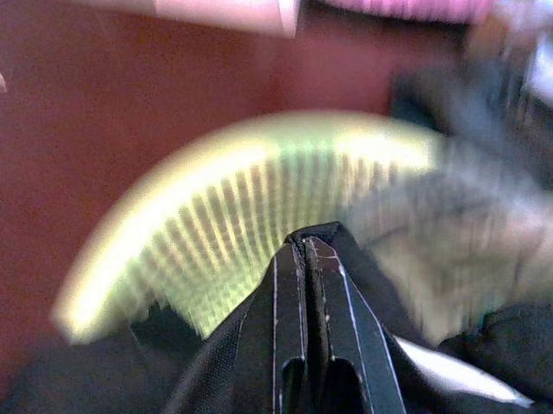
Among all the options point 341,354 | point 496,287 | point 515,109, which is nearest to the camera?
point 341,354

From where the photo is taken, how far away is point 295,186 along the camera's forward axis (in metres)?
0.27

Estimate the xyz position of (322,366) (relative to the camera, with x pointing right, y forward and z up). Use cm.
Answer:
(0.8, 6.7, -3.0)

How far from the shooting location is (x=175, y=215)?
24.6 centimetres

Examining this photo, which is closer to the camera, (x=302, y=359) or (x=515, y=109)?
(x=302, y=359)

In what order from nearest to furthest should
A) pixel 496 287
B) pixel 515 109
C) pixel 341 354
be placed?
pixel 341 354 < pixel 496 287 < pixel 515 109

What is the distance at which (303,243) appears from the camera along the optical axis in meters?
0.11

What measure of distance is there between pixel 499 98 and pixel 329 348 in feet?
1.57

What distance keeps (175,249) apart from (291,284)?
0.18 meters

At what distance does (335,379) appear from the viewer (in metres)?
0.07

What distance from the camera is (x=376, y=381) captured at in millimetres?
61

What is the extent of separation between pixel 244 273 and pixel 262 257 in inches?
0.75

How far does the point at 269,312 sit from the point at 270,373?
13 mm

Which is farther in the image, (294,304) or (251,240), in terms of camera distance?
(251,240)

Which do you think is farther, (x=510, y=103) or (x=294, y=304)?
(x=510, y=103)

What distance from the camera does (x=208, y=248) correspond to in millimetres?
263

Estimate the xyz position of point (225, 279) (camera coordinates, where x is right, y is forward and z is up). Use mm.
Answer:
(-41, 266, -55)

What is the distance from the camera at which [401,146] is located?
0.852 feet

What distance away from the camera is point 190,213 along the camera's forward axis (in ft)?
0.83

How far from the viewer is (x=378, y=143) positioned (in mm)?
263

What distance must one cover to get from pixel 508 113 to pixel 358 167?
277 millimetres

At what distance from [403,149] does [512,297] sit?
0.12 meters

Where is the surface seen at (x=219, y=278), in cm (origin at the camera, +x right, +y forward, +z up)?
(-4.5, 26.5, -5.4)
